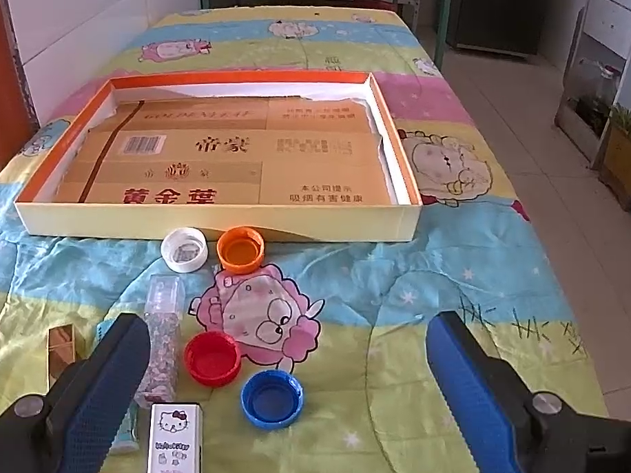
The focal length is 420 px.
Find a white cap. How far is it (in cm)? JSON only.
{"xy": [186, 246], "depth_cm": 28.3}
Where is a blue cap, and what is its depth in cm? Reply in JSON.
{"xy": [270, 395], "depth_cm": 20.4}
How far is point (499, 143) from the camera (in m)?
1.419
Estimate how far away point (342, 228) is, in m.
0.287
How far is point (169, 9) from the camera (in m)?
0.926
